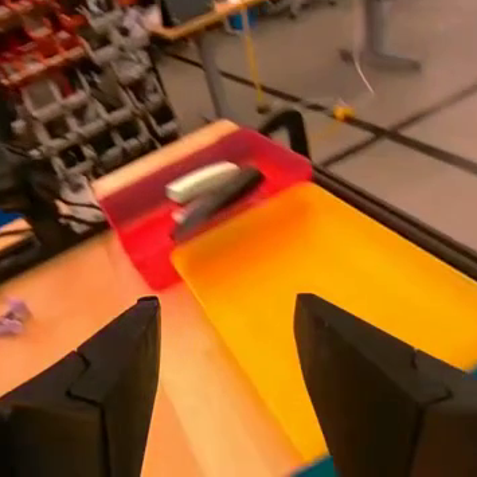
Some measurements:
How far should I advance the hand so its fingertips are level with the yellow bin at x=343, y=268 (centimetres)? I'd say 33.2 centimetres.
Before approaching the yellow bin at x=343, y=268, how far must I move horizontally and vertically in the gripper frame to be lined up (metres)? Go 0.160 metres to the right and 0.139 metres down.
